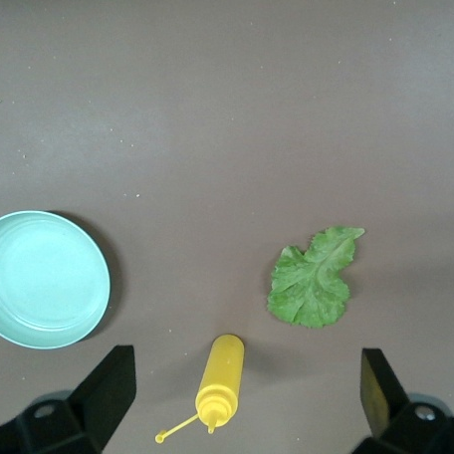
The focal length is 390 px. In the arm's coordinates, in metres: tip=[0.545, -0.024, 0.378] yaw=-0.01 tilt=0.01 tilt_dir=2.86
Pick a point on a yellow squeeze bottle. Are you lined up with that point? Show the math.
Yellow squeeze bottle: pixel (218, 394)
Going straight down, the gripper lands at: (270, 228)
Offset right in the picture ≈ -0.057 m
Offset up in the picture ≈ -0.166 m
Picture right, in the arm's axes = (cos(yaw), sin(yaw)) = (cos(-0.01), sin(-0.01)) = (1.000, -0.010)
Picture up, in the arm's axes = (-sin(yaw), cos(yaw)) = (0.010, 1.000)
Move = offset right × picture right + offset up × picture up = -0.057 × (1.000, -0.010) + (-0.166) × (0.010, 1.000) = (-0.059, -0.165) m
Target = tip + move = (0.545, -0.024) + (-0.059, -0.165) = (0.486, -0.189) m
Length of the move = √((-0.059)² + (-0.165)²) = 0.175 m
Lined up (within 0.02 m)? 0.175 ≥ 0.02, so no
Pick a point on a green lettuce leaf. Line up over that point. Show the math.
Green lettuce leaf: pixel (309, 295)
Going straight down, the gripper lands at: (270, 228)
Offset right in the picture ≈ 0.053 m
Offset up in the picture ≈ -0.094 m
Picture right, in the arm's axes = (cos(yaw), sin(yaw)) = (cos(-0.01), sin(-0.01)) = (1.000, -0.010)
Picture up, in the arm's axes = (-sin(yaw), cos(yaw)) = (0.010, 1.000)
Move = offset right × picture right + offset up × picture up = 0.053 × (1.000, -0.010) + (-0.094) × (0.010, 1.000) = (0.052, -0.095) m
Target = tip + move = (0.545, -0.024) + (0.052, -0.095) = (0.597, -0.119) m
Length of the move = √(0.052² + (-0.095)²) = 0.108 m
Lined up before the move (within 0.02 m)? 0.108 ≥ 0.02, so no
